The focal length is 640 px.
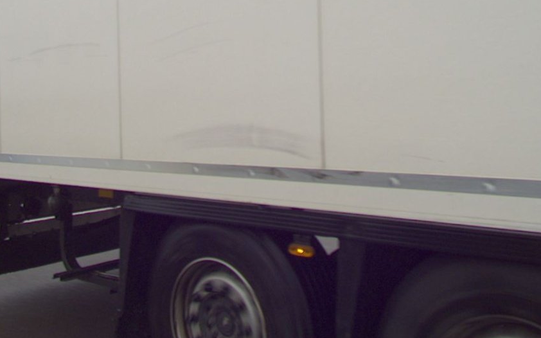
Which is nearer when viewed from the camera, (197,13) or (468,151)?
(468,151)

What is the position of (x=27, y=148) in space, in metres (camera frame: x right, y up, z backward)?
(-1.39, 0.11, -3.63)

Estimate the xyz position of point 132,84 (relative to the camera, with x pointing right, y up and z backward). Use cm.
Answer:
(-66, 39, -303)

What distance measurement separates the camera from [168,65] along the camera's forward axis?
2810 mm

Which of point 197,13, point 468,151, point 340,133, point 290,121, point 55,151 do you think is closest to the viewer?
point 468,151

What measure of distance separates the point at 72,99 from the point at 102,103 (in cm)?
26

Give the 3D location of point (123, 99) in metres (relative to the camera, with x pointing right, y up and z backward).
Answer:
(-0.72, 0.33, -3.09)

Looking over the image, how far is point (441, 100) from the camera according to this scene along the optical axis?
81.9 inches

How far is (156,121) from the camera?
9.66 ft

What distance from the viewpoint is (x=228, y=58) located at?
268 cm

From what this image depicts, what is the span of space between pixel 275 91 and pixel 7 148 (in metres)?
2.05

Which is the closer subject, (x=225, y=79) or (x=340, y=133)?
(x=340, y=133)

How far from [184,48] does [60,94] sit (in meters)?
1.01

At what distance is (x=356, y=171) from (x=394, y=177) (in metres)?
0.20

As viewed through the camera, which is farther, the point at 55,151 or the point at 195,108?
the point at 55,151

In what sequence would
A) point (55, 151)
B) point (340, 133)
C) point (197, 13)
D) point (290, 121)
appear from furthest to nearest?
point (55, 151) → point (197, 13) → point (290, 121) → point (340, 133)

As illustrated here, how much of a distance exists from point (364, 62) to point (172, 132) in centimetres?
103

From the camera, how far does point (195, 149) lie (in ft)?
9.02

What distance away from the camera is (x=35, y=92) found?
141 inches

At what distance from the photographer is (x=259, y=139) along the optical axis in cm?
256

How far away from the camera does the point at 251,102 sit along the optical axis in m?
2.59

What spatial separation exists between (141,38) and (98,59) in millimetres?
385

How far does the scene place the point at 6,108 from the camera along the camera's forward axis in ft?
12.5
